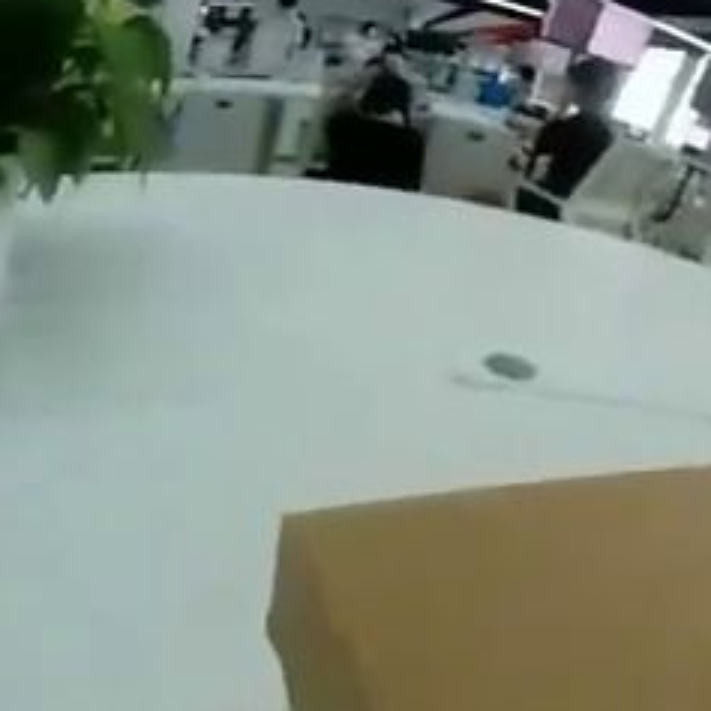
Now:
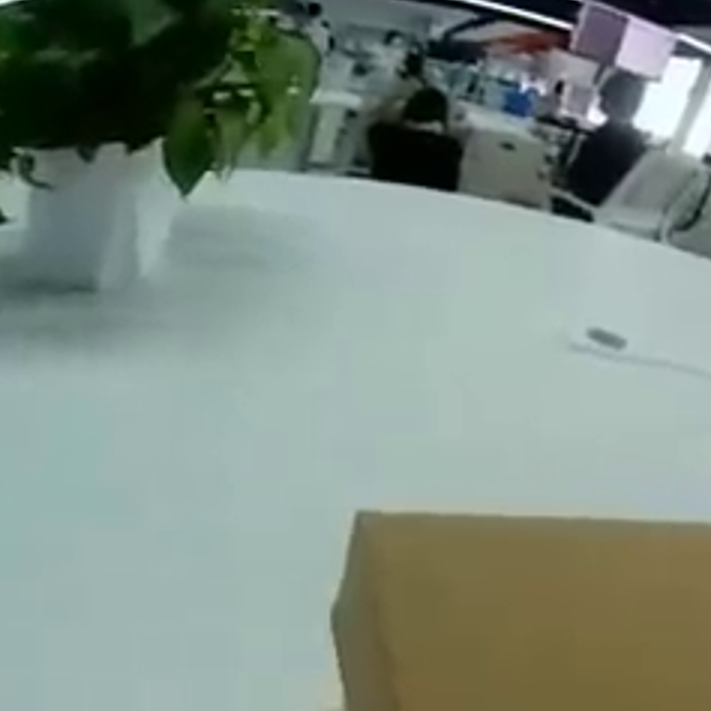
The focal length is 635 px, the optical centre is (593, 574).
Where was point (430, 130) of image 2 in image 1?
[392, 121]
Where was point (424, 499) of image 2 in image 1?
[178, 658]
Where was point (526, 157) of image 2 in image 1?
[495, 148]
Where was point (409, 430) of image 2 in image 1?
[189, 538]
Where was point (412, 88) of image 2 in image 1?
[371, 78]
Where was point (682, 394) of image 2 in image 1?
[599, 438]
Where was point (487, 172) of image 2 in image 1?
[453, 165]
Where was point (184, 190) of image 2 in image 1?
out of view
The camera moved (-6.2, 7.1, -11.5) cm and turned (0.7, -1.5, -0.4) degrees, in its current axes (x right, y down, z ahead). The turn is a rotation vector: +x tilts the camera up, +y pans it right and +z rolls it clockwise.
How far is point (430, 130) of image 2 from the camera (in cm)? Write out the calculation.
Match in image 1: (392, 121)
Lens distortion: too large to triangulate
Depth ≈ 206.9 cm
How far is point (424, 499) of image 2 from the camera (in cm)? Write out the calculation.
Match in image 1: (178, 658)
Lens distortion: too large to triangulate
Depth ≈ 31.5 cm
